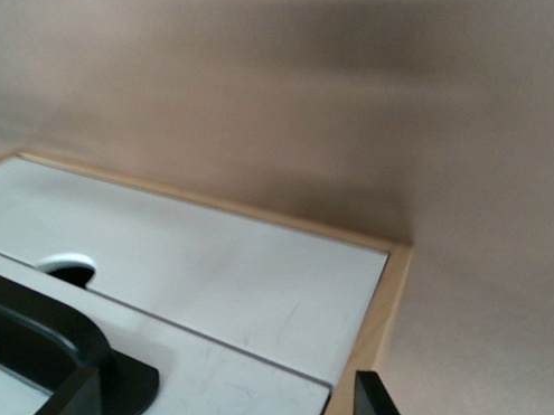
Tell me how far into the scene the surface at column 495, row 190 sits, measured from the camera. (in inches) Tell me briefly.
The range from the camera to the surface at column 495, row 190 is 8.9 inches.
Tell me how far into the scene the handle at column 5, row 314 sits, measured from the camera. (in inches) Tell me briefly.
The range from the camera to the handle at column 5, row 314 is 7.2 inches.
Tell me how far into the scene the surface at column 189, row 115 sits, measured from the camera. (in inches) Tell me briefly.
The range from the camera to the surface at column 189, row 115 is 11.1 inches.
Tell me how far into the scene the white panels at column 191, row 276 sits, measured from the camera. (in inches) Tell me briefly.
The range from the camera to the white panels at column 191, row 276 is 9.7 inches.
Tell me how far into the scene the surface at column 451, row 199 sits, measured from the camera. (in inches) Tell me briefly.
The range from the camera to the surface at column 451, row 199 is 9.3 inches.
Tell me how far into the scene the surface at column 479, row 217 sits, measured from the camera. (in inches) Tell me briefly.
The range from the camera to the surface at column 479, row 217 is 9.2 inches.
